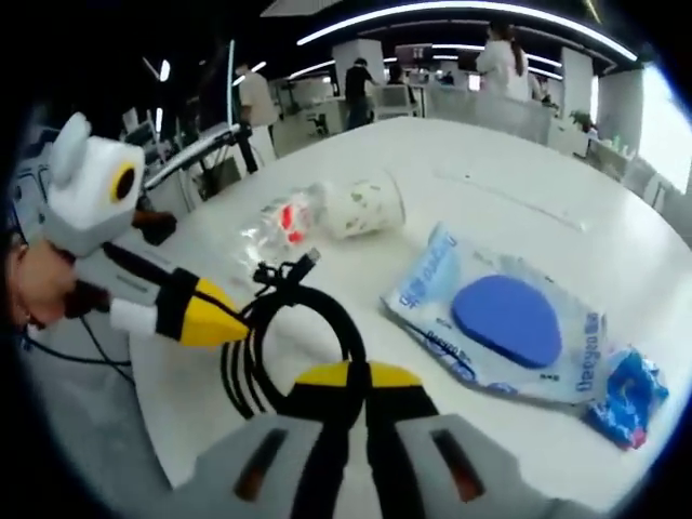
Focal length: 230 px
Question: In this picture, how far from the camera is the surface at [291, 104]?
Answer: 449.7 centimeters

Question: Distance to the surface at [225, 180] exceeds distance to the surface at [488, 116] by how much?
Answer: 74.1 centimeters

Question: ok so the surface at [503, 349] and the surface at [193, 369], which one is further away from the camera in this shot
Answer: the surface at [193, 369]

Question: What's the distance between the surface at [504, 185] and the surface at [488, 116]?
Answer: 93.5 centimeters

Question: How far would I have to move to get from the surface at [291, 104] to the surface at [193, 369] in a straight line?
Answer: 611.0 centimeters

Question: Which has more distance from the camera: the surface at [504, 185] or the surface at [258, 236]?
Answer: the surface at [504, 185]

